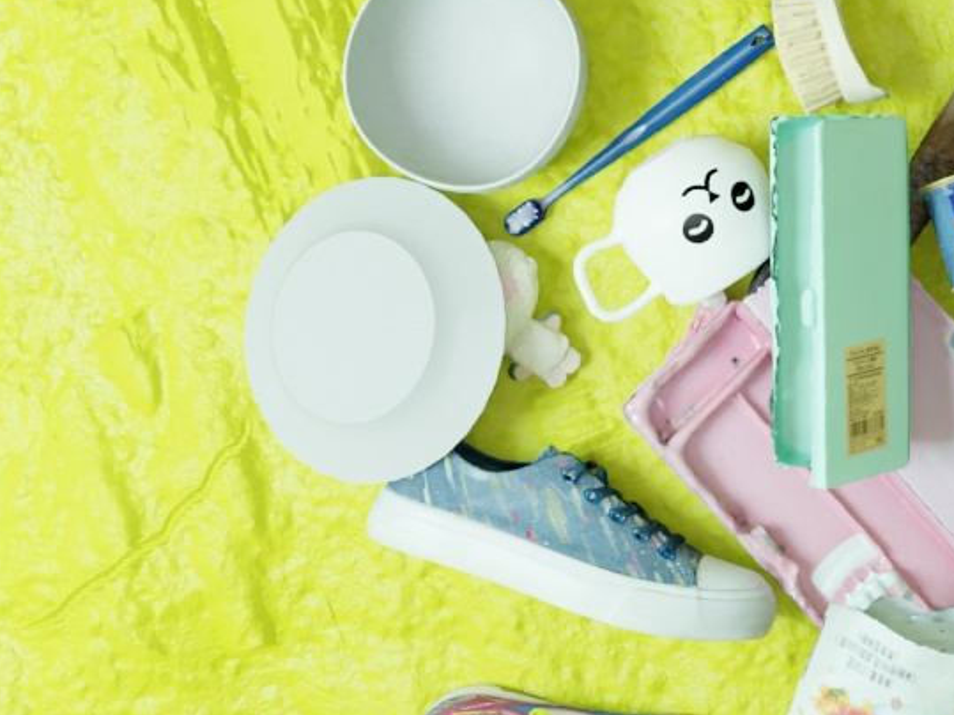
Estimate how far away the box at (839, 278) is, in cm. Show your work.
Opposite edges: (839, 115), (836, 487)
Real size ≈ 18.9 cm
Size in pixels = √((839 - 836)² + (487 - 115)²) = 372 px
Focal length ≈ 1620 px
Depth = focal length · real size / size in pixels = 1620 · 18.9 / 372 = 82.3 cm
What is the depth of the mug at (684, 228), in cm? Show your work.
Opposite edges: (576, 252), (769, 252)
Real size ≈ 10.5 cm
Size in pixels = 769 - 576 = 193 px
Depth = focal length · real size / size in pixels = 1620 · 10.5 / 193 = 88.1 cm
